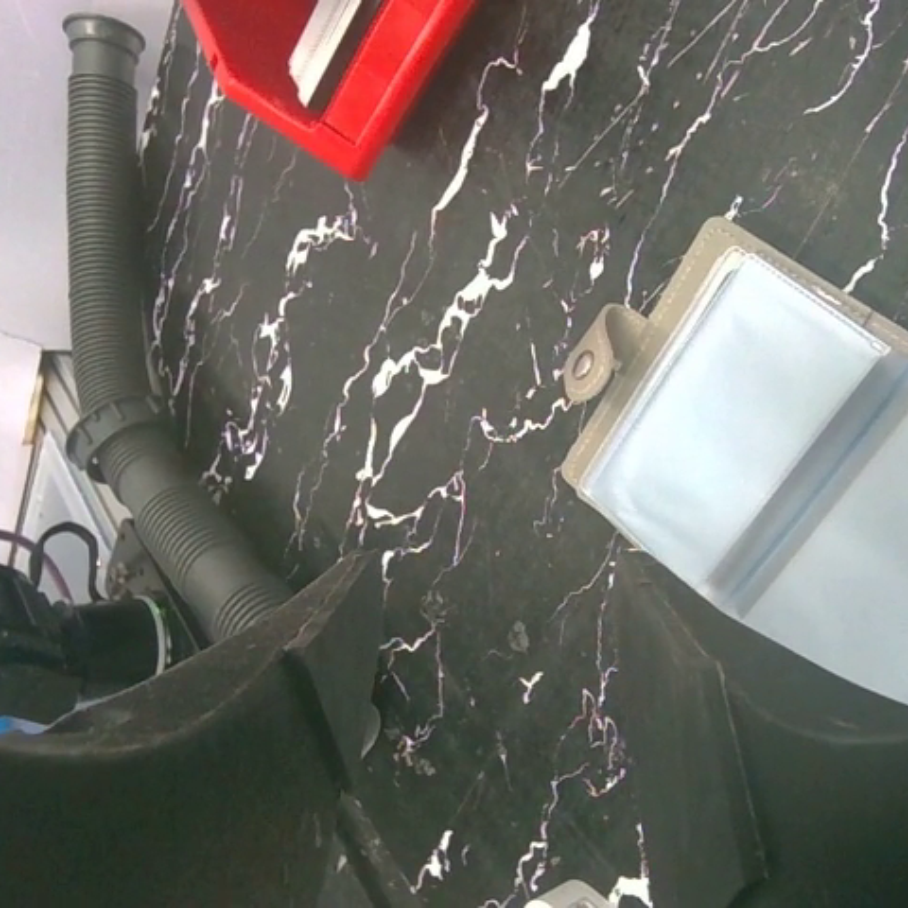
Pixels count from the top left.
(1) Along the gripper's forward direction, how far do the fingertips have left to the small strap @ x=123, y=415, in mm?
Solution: 270
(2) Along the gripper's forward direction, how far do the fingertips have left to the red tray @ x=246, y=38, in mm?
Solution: 298
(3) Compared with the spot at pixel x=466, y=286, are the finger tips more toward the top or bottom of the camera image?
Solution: bottom
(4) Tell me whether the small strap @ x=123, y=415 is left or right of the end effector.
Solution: left
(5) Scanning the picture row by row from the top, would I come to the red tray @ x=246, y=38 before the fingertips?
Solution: yes
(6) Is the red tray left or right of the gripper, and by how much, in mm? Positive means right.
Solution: -110
